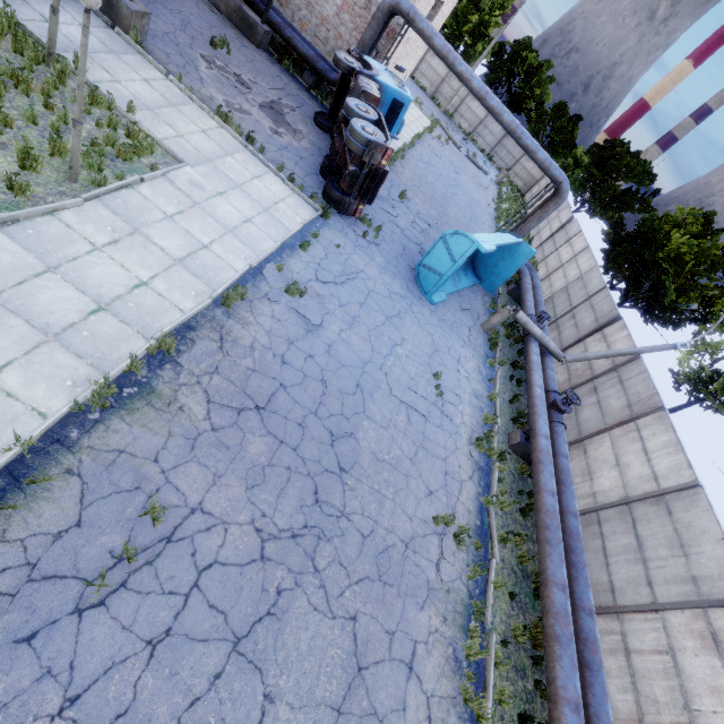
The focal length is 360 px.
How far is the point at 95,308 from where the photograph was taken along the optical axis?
641cm

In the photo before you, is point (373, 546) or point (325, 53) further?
point (325, 53)

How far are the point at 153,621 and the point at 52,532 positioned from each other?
1736 millimetres

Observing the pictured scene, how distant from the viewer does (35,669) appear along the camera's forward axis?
400cm

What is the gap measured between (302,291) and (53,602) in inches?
303

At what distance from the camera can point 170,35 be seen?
42.3 ft

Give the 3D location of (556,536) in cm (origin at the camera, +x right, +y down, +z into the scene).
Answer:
(476, 429, 888)

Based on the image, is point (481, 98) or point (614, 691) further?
point (481, 98)

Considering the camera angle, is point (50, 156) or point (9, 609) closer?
point (9, 609)

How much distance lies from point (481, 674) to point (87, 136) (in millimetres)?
14341

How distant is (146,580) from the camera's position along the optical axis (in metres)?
4.93

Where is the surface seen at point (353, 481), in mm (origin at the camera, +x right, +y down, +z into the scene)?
(-182, 2555, 7750)

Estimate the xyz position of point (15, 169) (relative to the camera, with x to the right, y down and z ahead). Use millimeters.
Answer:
(-6566, -3653, 6855)

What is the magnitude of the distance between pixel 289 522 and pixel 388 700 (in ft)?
10.7

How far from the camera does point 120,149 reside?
8.36 m

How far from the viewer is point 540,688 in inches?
304

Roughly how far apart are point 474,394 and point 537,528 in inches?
182

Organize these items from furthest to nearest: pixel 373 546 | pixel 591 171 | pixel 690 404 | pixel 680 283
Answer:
1. pixel 591 171
2. pixel 680 283
3. pixel 690 404
4. pixel 373 546

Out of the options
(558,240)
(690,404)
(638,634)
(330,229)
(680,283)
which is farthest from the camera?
(558,240)

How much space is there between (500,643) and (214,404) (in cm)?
791

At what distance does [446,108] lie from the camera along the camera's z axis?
37969 millimetres

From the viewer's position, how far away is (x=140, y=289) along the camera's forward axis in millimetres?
7117

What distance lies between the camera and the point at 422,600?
7.27 meters
